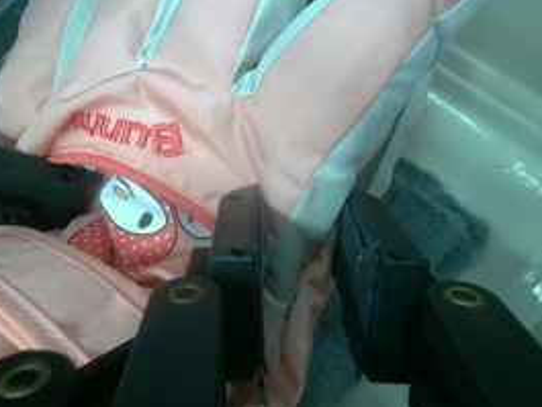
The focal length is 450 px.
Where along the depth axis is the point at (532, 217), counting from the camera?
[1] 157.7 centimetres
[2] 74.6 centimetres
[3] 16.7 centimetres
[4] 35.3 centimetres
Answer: 3
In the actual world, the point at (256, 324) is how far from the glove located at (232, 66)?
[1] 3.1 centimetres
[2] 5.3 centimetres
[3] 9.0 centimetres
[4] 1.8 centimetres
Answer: 2
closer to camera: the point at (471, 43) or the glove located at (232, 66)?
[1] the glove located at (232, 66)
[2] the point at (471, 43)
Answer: 1
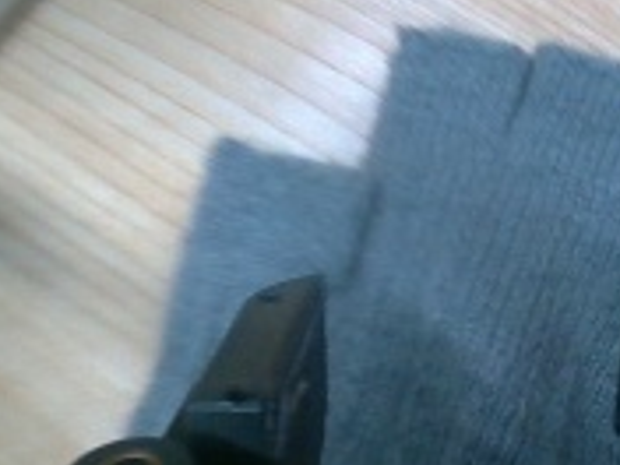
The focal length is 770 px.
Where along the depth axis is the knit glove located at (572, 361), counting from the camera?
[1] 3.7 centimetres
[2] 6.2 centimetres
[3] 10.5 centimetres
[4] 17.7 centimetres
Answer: 3
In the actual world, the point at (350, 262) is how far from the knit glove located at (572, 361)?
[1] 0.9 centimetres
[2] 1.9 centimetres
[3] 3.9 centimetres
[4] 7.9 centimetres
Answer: 3
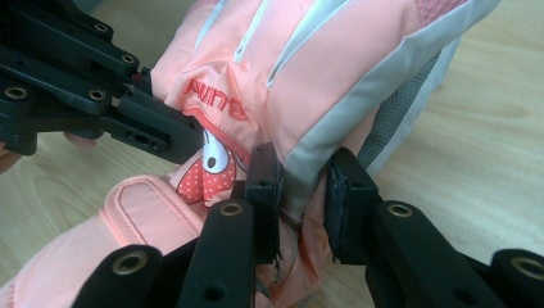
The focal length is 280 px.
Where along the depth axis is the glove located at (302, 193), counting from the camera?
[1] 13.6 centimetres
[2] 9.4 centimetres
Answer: 2
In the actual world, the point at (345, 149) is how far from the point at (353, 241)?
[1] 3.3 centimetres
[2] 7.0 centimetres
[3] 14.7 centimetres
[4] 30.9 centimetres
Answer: 1
